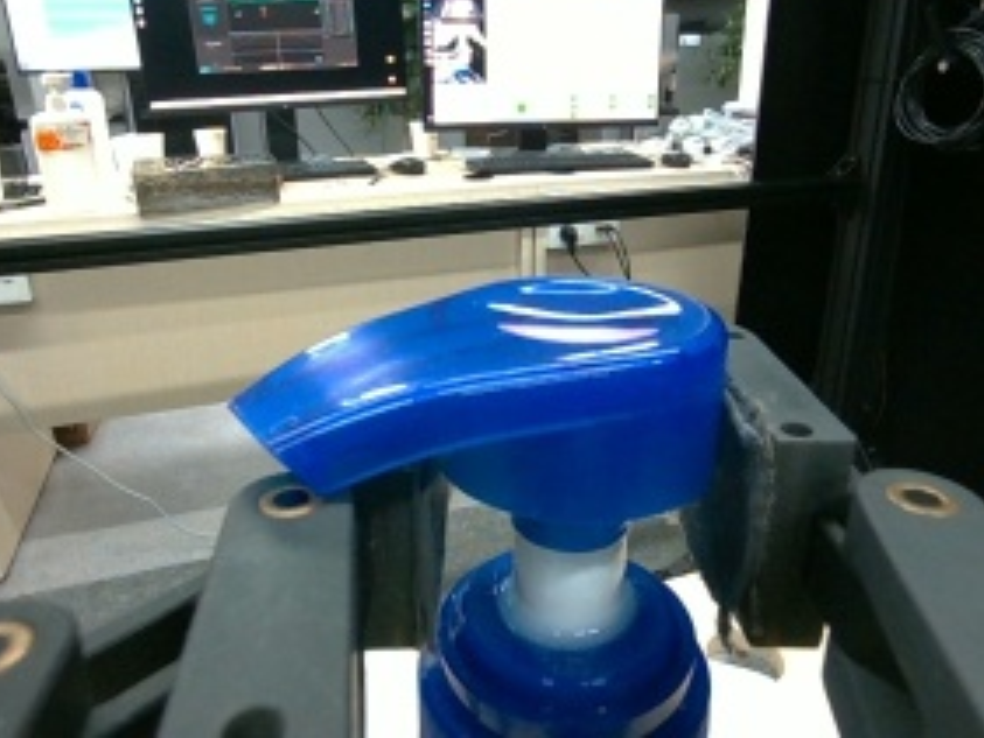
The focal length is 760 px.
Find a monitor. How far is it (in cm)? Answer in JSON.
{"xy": [267, 19], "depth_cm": 172.5}
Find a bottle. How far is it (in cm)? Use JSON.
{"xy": [61, 134], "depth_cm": 132.5}
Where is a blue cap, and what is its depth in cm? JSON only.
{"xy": [541, 379], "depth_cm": 7.4}
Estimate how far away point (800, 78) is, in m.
1.290
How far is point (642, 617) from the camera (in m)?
0.090
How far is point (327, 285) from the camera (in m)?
1.585
